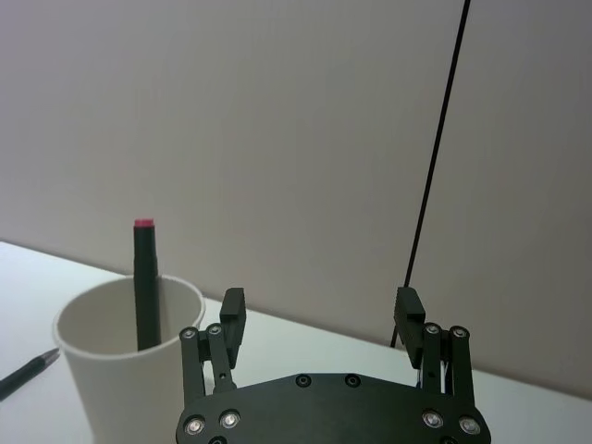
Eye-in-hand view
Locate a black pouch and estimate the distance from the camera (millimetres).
I don't see any black pouch in this image.
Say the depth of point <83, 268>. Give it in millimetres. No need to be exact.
483mm
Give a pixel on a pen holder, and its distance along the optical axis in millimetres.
<116, 371>, 197mm
